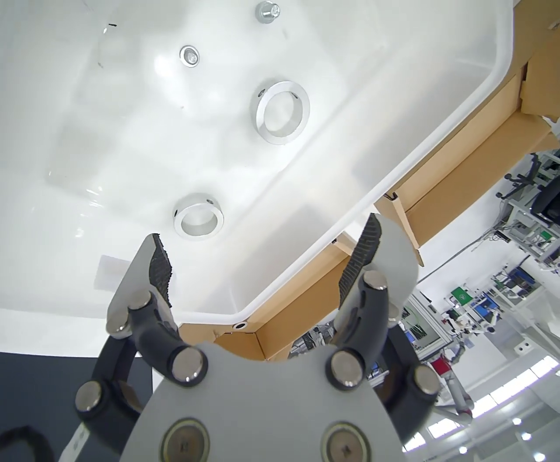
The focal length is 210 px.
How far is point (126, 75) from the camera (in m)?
0.13
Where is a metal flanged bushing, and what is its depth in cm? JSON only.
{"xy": [286, 134], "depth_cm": 19.3}
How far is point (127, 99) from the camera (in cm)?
14.2
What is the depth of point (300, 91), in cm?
16.9
